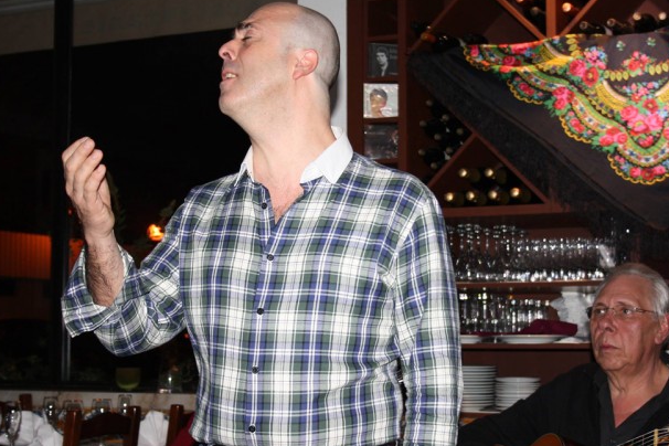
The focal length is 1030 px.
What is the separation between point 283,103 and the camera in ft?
5.78

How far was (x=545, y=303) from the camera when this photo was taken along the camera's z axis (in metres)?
4.05

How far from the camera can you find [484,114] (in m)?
3.98

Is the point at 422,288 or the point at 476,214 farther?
the point at 476,214

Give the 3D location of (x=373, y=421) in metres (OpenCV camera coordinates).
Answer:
(0.06, 0.31, 1.59)

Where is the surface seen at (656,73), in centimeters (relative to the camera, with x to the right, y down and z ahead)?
(117, -54, 371)

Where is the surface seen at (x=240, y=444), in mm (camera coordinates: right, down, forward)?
(-145, 341, 1579)

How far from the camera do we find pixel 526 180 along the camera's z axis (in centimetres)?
390

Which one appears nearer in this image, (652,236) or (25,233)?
(652,236)

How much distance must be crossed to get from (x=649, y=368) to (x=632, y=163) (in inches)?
44.0

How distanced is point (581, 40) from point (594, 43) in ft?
0.17

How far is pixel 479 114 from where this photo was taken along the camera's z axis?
399 centimetres

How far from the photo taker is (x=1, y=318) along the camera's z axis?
5781 mm

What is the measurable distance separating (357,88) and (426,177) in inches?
18.0

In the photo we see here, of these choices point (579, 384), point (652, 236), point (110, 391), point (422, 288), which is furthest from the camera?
point (110, 391)

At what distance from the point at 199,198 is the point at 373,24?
256 cm

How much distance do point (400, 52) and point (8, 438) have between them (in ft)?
6.84

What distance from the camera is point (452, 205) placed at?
4.01 metres

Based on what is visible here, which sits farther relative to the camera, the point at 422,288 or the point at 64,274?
the point at 64,274

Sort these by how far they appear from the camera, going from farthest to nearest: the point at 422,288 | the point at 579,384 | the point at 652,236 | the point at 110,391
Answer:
the point at 110,391 > the point at 652,236 > the point at 579,384 > the point at 422,288

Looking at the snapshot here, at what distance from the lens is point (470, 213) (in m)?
3.96

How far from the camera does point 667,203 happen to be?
11.9ft

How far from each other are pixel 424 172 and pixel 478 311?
623 mm
